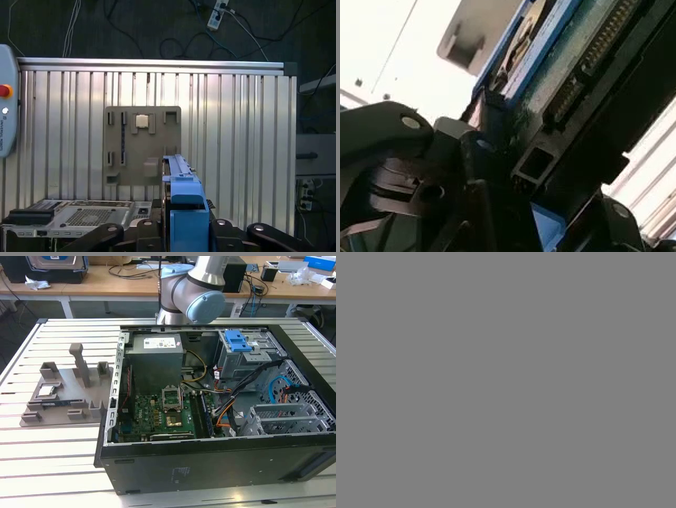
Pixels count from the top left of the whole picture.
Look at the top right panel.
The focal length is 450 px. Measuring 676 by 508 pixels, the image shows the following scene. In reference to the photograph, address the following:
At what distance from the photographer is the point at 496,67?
20.5 cm

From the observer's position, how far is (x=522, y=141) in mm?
128

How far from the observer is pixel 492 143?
0.129 meters

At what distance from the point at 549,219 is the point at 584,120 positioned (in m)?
0.030

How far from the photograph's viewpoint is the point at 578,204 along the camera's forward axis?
12.8cm

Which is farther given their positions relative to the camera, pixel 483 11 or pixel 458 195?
pixel 483 11

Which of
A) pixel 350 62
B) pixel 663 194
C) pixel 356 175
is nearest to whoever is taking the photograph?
pixel 356 175

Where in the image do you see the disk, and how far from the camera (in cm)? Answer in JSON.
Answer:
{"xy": [592, 45], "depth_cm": 11.5}

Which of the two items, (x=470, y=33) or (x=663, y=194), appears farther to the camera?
(x=663, y=194)

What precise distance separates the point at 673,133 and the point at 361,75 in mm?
432

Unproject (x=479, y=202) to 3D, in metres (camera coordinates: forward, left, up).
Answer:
(0.095, 0.006, -0.017)

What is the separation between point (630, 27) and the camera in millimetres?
110

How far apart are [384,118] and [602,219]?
0.211 ft

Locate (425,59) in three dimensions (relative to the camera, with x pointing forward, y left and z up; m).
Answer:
(0.574, 0.105, 0.084)

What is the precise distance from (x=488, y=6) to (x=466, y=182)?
0.457 m

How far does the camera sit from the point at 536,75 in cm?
14.8

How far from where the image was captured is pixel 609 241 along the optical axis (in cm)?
11.2

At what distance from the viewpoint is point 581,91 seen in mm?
118
